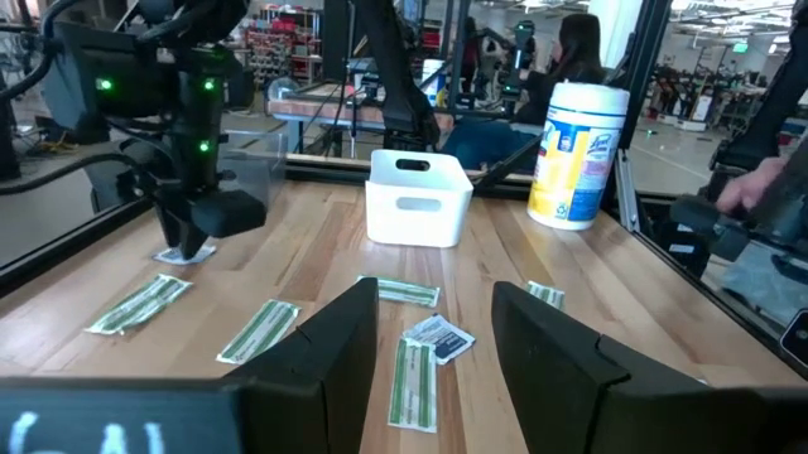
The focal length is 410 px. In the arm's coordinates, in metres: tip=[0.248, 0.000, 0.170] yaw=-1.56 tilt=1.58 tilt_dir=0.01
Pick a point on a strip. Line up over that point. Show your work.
Strip: at (270, 322)
Where the gripper would land: below the picture
Gap right in the picture ≈ -0.123 m
Gap up in the picture ≈ 0.227 m
Picture right, in the arm's axes = (cos(yaw), sin(yaw)) = (cos(-1.56), sin(-1.56)) = (0.011, -1.000)
Picture up, in the arm's axes = (-sin(yaw), cos(yaw)) = (1.000, 0.011)
Move = gap right × picture right + gap up × picture up = -0.123 × (0.011, -1.000) + 0.227 × (1.000, 0.011) = (0.226, 0.125) m
Goal = tip + move = (0.248, 0.000) + (0.226, 0.125) = (0.474, 0.125) m
Length of the move = √(0.226² + 0.125²) = 0.258 m
Lined up to begin with (within 0.02 m)? 0.258 ≥ 0.02, so no
